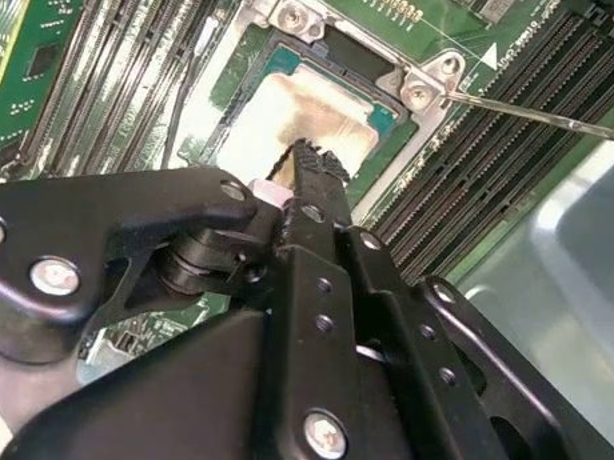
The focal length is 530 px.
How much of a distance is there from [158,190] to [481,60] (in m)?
0.12

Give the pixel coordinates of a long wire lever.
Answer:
(554, 123)

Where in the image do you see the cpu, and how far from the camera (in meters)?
(294, 112), 0.166 meters

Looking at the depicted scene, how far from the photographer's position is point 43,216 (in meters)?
0.07

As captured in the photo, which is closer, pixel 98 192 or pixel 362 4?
pixel 98 192

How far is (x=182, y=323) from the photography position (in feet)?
0.74

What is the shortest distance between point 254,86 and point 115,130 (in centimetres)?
4.9

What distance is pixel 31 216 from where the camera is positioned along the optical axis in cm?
7.4

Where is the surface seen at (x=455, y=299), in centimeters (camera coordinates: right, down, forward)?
(3.3, 1.5, 12.1)

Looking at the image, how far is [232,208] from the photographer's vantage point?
4.28 inches

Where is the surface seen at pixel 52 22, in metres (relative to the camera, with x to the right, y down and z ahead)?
(-0.068, -0.056, 0.135)

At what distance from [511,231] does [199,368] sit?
0.16 m

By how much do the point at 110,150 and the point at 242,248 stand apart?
9.0 centimetres

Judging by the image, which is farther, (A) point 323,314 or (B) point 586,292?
(B) point 586,292

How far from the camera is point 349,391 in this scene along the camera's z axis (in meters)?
0.07

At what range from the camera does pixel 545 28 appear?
162 mm

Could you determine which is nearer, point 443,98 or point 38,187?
point 38,187

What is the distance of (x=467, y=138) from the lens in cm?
17.9

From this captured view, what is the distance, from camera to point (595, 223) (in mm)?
182
